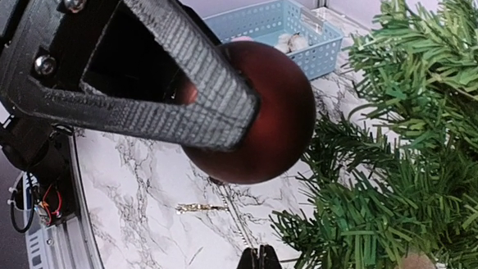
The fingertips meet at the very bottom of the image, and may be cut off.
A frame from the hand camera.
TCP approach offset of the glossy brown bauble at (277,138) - 0.005 metres
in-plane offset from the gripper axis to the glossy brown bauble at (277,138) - 0.005 metres to the right / 0.048 metres up
